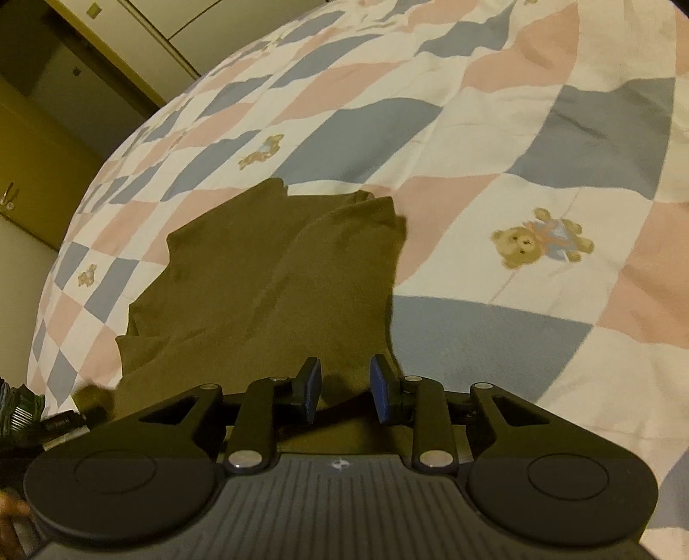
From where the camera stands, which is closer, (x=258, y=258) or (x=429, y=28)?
(x=258, y=258)

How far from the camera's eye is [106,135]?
2342mm

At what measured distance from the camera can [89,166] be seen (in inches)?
64.96

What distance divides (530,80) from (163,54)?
1.962m

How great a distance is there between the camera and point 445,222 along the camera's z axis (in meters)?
0.220

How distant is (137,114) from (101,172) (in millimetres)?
2206

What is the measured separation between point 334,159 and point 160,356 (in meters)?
0.276

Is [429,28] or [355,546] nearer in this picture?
[355,546]

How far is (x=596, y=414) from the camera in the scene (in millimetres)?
128

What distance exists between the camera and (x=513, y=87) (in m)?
0.238

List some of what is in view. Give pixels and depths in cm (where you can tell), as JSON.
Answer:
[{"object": "bed", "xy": [538, 142], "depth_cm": 21.4}, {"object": "brown garment", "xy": [267, 275]}]

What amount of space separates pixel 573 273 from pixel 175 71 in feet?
6.886

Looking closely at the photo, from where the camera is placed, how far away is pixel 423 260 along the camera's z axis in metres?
0.213

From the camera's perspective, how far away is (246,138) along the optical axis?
433mm

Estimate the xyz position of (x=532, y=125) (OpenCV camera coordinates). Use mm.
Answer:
(168, -148, 221)

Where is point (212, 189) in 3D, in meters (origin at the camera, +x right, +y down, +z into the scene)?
(-0.180, -0.142, 0.404)

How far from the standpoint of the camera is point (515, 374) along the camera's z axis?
0.156 m

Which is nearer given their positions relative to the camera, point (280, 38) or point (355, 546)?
point (355, 546)
